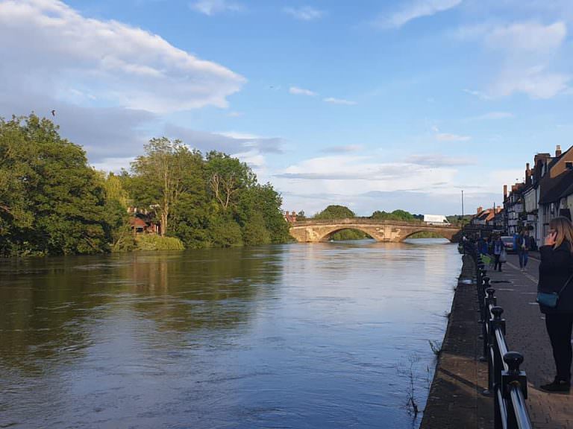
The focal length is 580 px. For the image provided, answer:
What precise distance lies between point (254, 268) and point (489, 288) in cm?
2779

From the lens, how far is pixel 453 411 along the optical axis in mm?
5648

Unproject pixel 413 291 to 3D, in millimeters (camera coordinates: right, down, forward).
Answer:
(4741, 2878, 21469)

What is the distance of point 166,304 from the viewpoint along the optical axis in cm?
1780

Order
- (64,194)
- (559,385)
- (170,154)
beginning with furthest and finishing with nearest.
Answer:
(170,154)
(64,194)
(559,385)

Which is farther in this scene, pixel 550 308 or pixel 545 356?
pixel 545 356

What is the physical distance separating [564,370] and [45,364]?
7988mm

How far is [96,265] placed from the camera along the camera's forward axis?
38031mm

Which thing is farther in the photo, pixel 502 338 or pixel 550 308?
pixel 550 308

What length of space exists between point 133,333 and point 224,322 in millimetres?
2338

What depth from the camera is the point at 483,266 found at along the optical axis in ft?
43.7

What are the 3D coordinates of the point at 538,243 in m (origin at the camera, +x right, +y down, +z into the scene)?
(24.21, 2.83, 55.38)

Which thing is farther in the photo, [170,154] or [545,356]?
[170,154]

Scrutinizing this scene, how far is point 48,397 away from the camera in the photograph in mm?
7918

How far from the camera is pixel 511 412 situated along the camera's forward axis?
3.29 m

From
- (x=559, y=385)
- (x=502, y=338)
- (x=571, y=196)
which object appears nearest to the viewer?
(x=502, y=338)

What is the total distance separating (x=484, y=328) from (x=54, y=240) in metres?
49.6

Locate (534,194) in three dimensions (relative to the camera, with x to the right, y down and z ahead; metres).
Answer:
(25.65, -2.04, 59.56)

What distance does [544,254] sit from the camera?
6449 millimetres

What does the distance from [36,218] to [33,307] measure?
3617 centimetres

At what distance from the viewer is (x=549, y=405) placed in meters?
5.80

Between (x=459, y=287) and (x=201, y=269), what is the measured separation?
764 inches

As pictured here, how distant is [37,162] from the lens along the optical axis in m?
48.4
